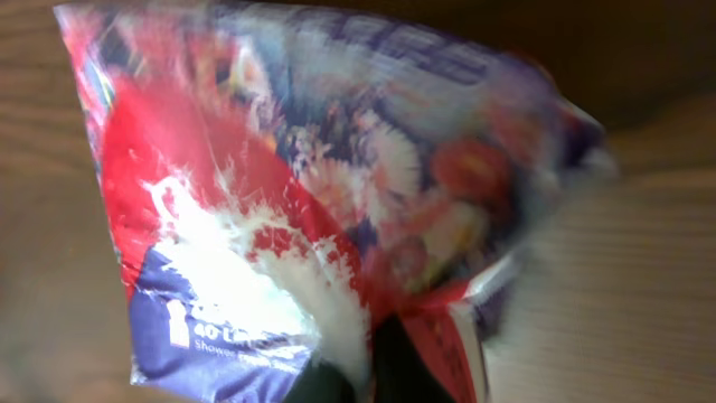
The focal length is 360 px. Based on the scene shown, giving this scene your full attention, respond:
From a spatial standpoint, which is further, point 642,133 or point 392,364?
point 642,133

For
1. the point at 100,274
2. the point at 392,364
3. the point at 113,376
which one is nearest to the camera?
the point at 392,364

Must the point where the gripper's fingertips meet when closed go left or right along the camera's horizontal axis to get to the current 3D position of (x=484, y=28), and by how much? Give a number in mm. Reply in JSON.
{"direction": "right", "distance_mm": 36}

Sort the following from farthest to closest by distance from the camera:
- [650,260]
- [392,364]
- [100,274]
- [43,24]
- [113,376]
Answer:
[113,376] → [100,274] → [43,24] → [650,260] → [392,364]

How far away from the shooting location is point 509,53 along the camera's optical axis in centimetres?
9.9

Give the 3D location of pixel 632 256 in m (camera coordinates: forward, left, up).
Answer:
(0.109, -0.084, -0.017)

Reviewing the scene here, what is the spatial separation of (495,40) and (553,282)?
81 millimetres

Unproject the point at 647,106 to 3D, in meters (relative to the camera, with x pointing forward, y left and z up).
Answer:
(0.092, -0.075, 0.024)

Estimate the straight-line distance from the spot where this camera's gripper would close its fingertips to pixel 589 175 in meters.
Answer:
0.08

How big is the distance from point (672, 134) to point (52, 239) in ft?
1.09

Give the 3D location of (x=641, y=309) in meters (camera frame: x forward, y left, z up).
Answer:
(0.115, -0.092, -0.035)

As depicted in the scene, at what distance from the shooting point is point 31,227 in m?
0.25

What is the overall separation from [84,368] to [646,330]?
0.42 metres

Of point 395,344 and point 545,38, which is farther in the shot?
point 545,38

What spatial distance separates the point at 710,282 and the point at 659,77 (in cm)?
6.2

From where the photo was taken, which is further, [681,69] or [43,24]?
[43,24]

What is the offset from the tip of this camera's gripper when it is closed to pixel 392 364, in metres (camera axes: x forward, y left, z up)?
(-0.030, -0.007, 0.006)

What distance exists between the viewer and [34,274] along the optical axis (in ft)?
0.93

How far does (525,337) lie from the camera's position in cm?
13.6

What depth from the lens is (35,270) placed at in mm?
280

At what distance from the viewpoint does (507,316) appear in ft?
0.44

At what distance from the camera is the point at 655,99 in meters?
0.09

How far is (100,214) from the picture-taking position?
0.693 feet

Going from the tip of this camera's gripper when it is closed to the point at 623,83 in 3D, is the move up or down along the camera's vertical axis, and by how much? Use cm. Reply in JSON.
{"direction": "up", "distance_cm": 6.5}

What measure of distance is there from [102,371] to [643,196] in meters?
0.40

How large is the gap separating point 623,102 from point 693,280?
58 mm

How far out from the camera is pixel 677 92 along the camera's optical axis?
8.9 cm
